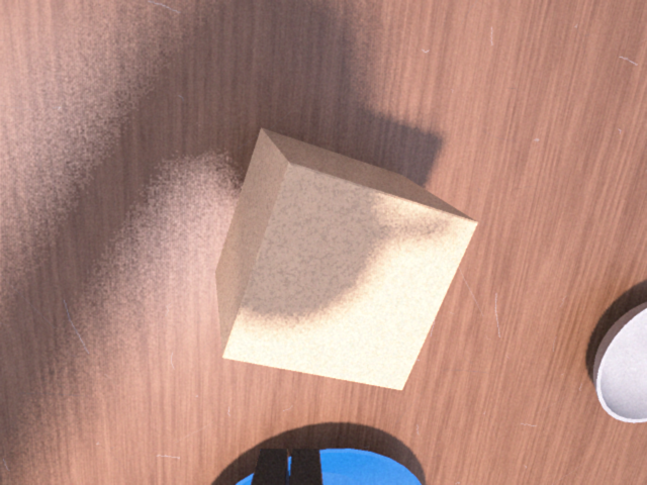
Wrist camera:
left or right of the gripper, the box at x=334, y=265? -> Right.
What distance separates the surface at x=268, y=215 from the camera? (in millimetres) -> 212 millimetres.
In gripper coordinates, how is the surface at x=44, y=27 offset from the fingertips? (in millimetres) -> Left: 125 millimetres, then up: 130 millimetres, then forward: 146 millimetres.
Along the viewing direction, how far away is the box at x=334, y=265? (in millimetres) -> 221 millimetres.
The surface at x=270, y=444 — how far ahead of the fingertips along the approach axis? (in millimetres) -> 178 millimetres.
Please check if the fingers are aligned to the surface at x=268, y=215 within 26 millimetres. -> No.
left or right of the gripper, the surface at x=270, y=444? -> Left.
